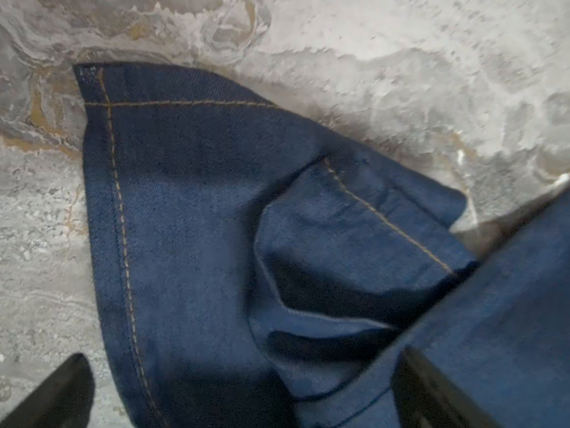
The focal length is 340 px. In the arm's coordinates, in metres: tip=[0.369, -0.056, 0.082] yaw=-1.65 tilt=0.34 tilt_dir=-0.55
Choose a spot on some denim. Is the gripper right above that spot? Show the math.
Denim: at (280, 262)
Spot straight below the gripper: (222, 266)
Error right in the image ≈ 0.025 m
Error up in the image ≈ 0.003 m
Image right, in the arm's axes = (cos(yaw), sin(yaw)) = (cos(-1.65), sin(-1.65)) = (-0.079, -0.997)
Image up, in the arm's axes = (-sin(yaw), cos(yaw)) = (0.997, -0.079)
Move = error right · image right + error up · image up = 0.025 · (-0.079, -0.997) + 0.003 · (0.997, -0.079) = (0.001, -0.025) m
New position = tip + move = (0.369, -0.056) + (0.001, -0.025) = (0.370, -0.081) m
Distance to move = √(0.001² + (-0.025)²) = 0.025 m
Lined up (within 0.02 m)? 0.025 ≥ 0.02, so no
